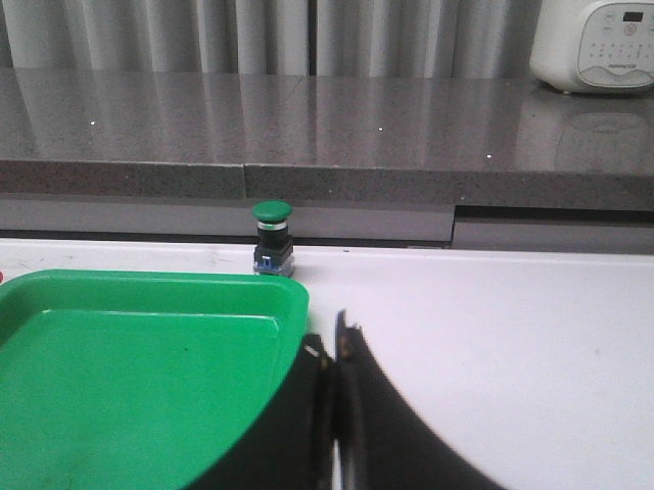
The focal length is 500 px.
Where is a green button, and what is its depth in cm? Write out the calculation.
Pixel: (273, 237)
Edge pixels: (258, 238), (292, 238)
Size in the image = 292 − 258 = 34 px
Real size ≈ 3.4 cm
Distance from the camera = focal length × real size / size in the image = 500 × 3.4 / 34 = 50.0 cm
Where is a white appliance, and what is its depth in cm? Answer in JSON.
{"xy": [599, 40], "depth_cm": 77.6}
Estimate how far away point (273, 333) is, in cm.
41.6
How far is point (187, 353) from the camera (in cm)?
39.1
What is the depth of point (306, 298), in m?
0.41
